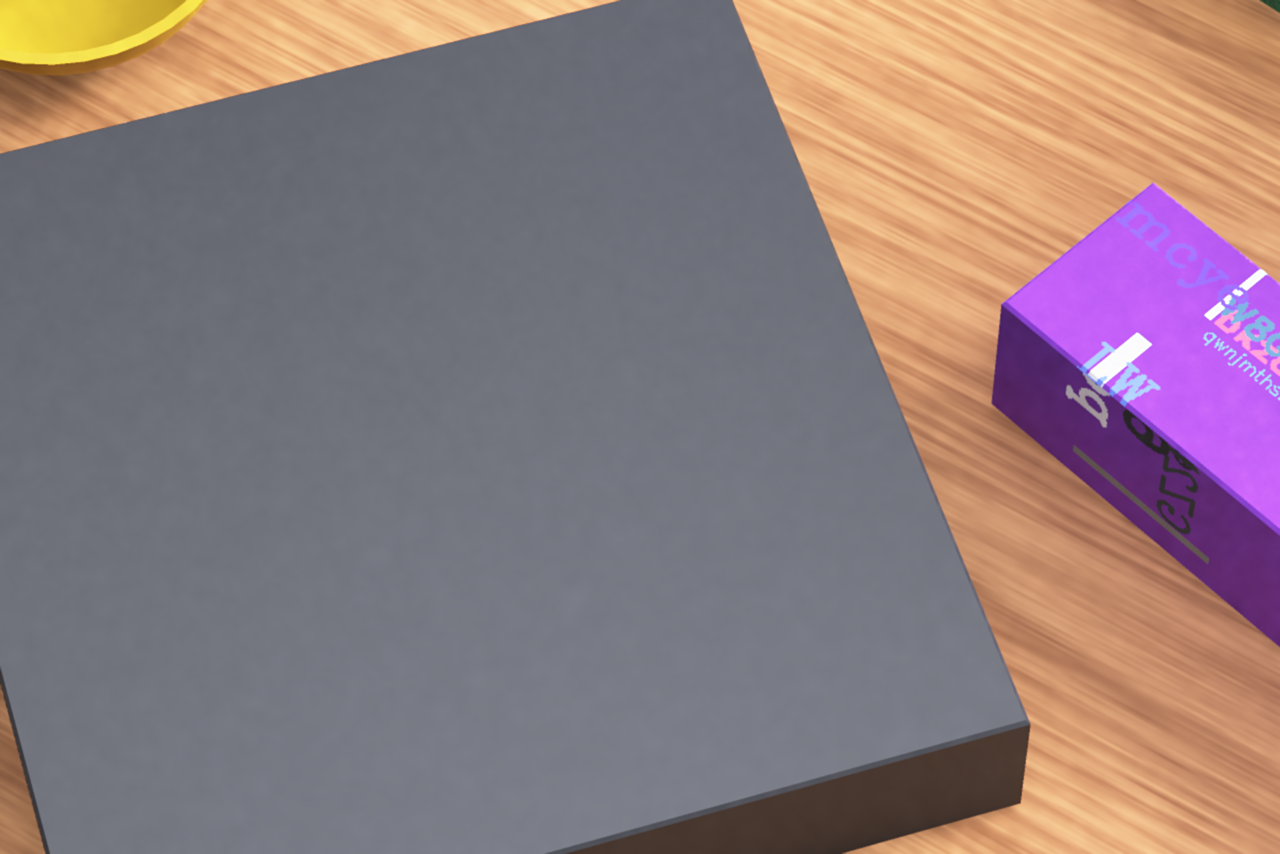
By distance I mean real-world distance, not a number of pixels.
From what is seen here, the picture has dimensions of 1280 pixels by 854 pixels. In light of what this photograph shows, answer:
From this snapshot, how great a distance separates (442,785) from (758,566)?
0.261 ft

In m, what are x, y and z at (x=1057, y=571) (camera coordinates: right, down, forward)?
(0.087, 0.030, 0.929)

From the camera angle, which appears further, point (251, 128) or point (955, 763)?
point (251, 128)

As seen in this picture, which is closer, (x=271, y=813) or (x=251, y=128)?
(x=271, y=813)

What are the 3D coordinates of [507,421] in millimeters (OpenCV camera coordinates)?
(-27, -1, 911)

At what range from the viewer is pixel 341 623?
2.902 feet

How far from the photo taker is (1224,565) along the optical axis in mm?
914

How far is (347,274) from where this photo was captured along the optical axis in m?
0.932

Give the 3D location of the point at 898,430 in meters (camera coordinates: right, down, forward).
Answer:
(0.053, 0.001, 0.909)

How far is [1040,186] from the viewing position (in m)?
0.984

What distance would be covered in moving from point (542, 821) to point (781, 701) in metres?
0.054

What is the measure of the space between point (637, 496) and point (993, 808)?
0.313 feet

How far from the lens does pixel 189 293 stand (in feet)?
3.049

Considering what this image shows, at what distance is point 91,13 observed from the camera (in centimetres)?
100.9

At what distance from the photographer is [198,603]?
0.887 metres

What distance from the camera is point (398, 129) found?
3.125 ft

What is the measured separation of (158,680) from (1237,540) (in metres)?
0.220

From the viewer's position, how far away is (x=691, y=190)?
94.3 cm

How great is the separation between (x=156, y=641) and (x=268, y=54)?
17.8cm

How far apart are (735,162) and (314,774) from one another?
170 millimetres
